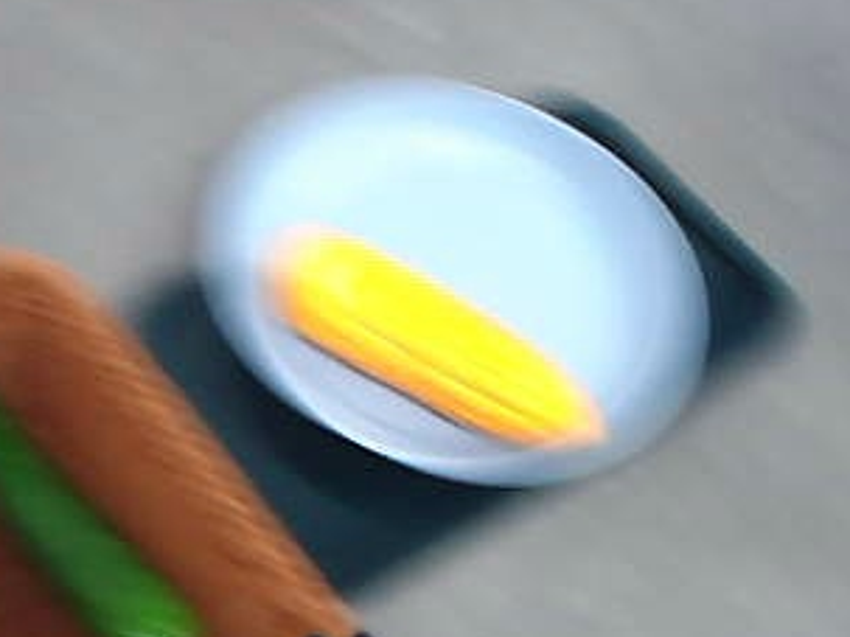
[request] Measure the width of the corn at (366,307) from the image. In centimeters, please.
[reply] 4.7 centimeters.
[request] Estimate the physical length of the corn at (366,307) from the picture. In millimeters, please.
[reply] 161 millimeters.
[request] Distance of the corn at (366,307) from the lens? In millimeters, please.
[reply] 527 millimeters.
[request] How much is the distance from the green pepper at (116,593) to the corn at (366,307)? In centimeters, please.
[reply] 16.2 centimeters.
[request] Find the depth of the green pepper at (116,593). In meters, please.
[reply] 0.436 meters.
